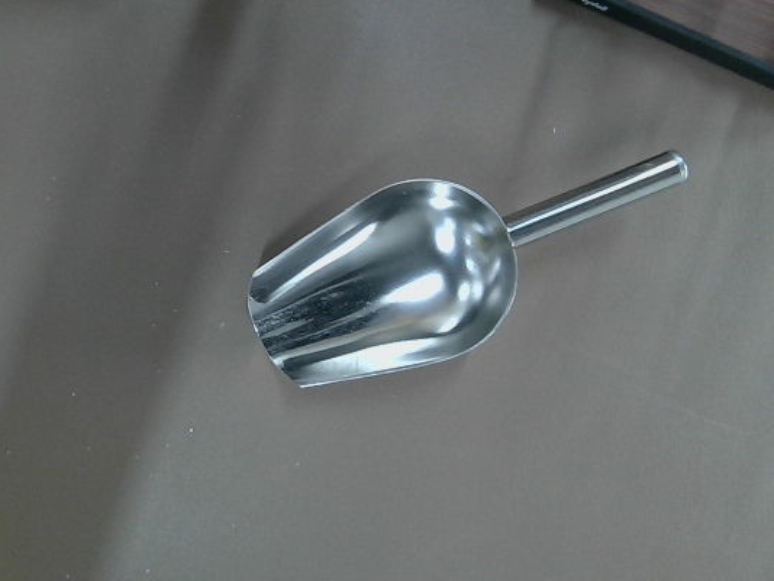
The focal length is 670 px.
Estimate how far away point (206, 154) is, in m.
0.383
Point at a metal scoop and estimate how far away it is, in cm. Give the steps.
Position in the image: (402, 283)
Endpoints: (437, 180), (505, 316)
Size in pixels = √((505 - 437)² + (316 - 180)²) = 152 px
Actual size ≈ 8.2 cm
Distance = focal length · actual size / size in pixels = 670 · 8.2 / 152 = 36.1 cm
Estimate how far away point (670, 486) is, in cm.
40.4
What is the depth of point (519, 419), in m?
0.398
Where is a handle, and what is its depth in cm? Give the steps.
Position in the image: (660, 171)
Endpoints: (509, 231), (684, 162)
Size in pixels = √((684 - 509)² + (231 - 162)²) = 188 px
Actual size ≈ 9.2 cm
Distance = focal length · actual size / size in pixels = 670 · 9.2 / 188 = 32.8 cm
